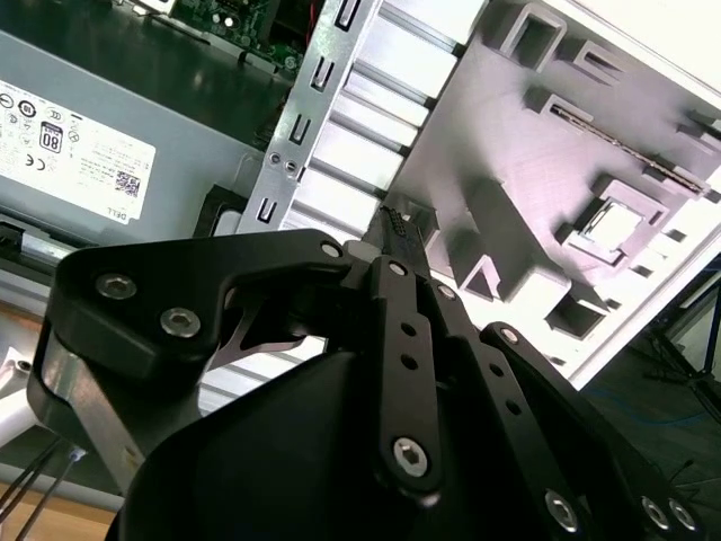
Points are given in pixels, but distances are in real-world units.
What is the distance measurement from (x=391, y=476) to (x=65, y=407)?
6.4cm

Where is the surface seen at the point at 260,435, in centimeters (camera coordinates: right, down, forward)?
(-1.5, 2.5, 6.6)

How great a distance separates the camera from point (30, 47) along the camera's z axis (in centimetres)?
17.1

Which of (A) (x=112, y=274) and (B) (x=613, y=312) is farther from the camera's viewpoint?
(B) (x=613, y=312)

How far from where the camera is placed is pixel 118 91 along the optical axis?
0.18 metres

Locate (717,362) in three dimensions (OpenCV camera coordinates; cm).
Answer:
(112.0, 29.9, 138.1)

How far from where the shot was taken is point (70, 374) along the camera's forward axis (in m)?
0.08

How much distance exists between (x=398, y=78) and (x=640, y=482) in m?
0.30

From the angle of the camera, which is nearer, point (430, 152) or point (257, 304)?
point (257, 304)

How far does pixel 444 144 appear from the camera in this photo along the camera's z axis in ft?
1.11

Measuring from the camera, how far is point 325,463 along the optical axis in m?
0.07

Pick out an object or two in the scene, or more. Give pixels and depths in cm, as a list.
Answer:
- holder (510, 240): 27.4 cm

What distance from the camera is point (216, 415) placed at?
0.07 m

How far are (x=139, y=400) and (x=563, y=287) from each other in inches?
8.54

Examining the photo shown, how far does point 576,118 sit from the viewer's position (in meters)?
0.30

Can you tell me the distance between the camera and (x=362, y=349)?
0.10 meters

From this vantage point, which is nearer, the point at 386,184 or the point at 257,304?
the point at 257,304

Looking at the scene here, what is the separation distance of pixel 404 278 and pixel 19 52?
176mm
